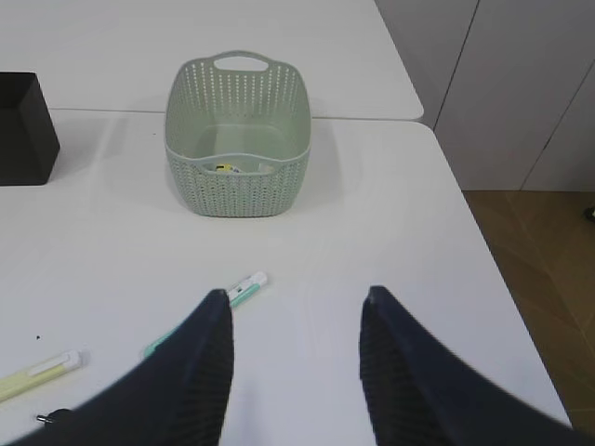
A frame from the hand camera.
Query: Would the gripper still be short of the waste paper at x=227, y=168 after advancing 70 cm in the direction it points?
Result: nope
Query: Is the waste paper at x=227, y=168 sitting left or right of the fingertips?
Result: left
